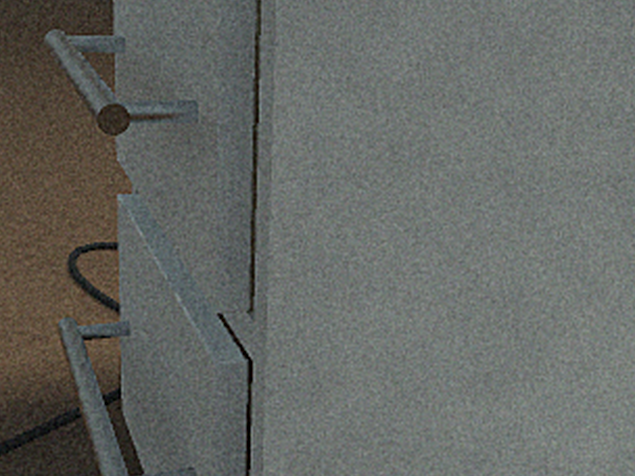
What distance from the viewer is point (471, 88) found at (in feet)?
1.105

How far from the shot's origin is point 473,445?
0.387m

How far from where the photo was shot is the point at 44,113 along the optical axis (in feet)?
4.509

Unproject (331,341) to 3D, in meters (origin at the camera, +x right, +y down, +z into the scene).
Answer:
(0.005, 0.035, 0.350)

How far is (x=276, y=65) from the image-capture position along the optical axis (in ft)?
1.023

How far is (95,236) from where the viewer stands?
0.923 meters

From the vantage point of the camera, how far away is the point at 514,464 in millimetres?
397

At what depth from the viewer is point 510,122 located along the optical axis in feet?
1.135

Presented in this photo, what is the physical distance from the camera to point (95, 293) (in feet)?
2.584

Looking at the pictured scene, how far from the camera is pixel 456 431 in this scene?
0.382 metres
